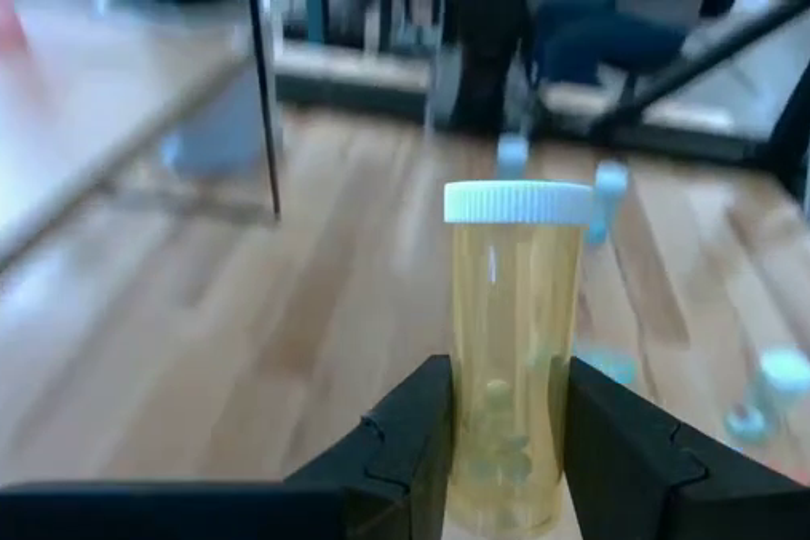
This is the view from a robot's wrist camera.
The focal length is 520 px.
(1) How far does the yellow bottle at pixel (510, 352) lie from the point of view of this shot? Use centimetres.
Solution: 9.2
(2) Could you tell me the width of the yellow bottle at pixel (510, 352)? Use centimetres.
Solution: 2.2
